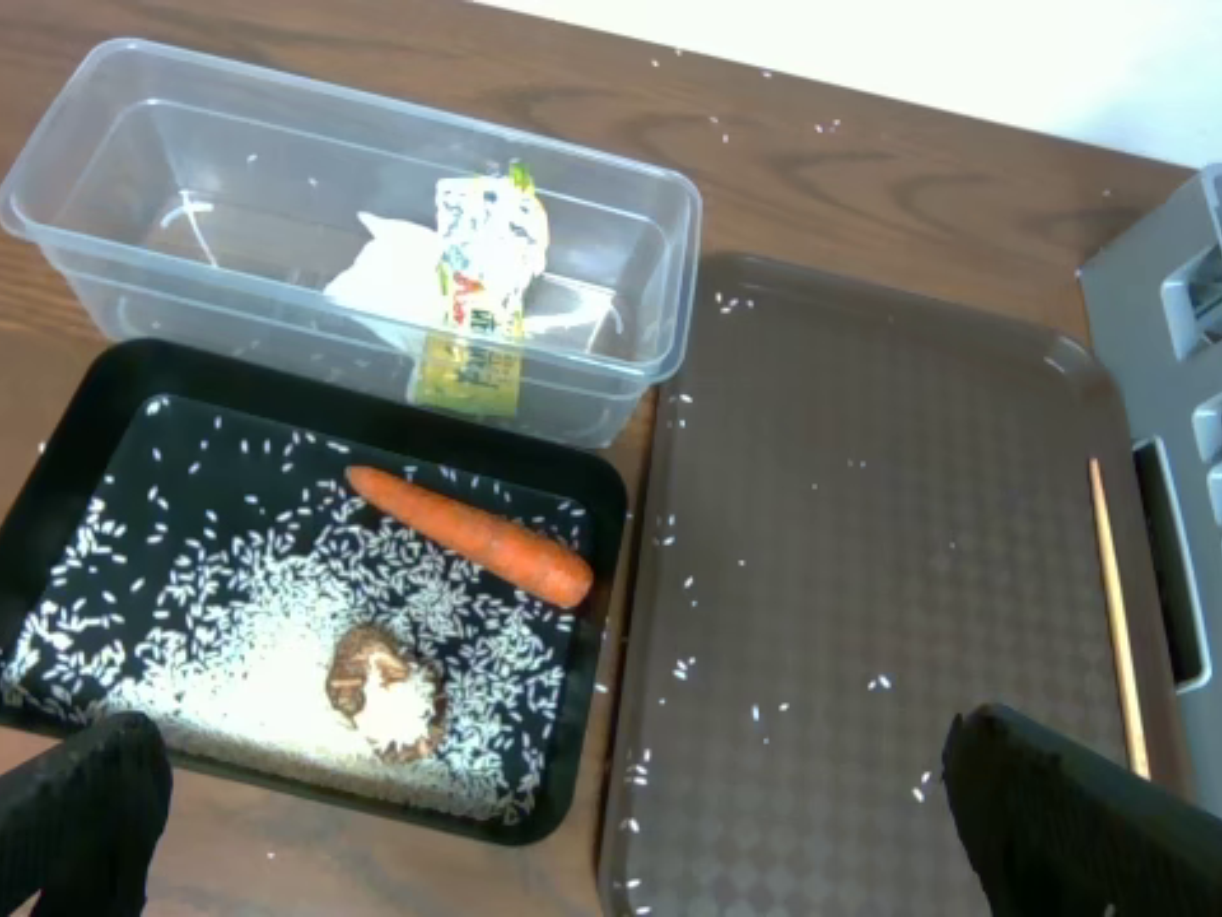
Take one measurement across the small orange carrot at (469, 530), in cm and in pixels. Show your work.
Actual size ~ 13.7 cm
Endpoints: (347, 469), (588, 590)
Size in the image = sqrt((588 - 347)**2 + (590 - 469)**2) = 270 px
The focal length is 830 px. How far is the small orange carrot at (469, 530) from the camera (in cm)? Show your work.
Depth = focal length * actual size / size in the image = 830 * 13.7 / 270 = 42.1 cm
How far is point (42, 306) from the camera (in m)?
0.45
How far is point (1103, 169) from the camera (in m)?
0.65
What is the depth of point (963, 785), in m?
0.09
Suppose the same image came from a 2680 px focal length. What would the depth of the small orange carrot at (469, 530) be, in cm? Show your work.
Depth = focal length * actual size / size in the image = 2680 * 13.7 / 270 = 136.0 cm
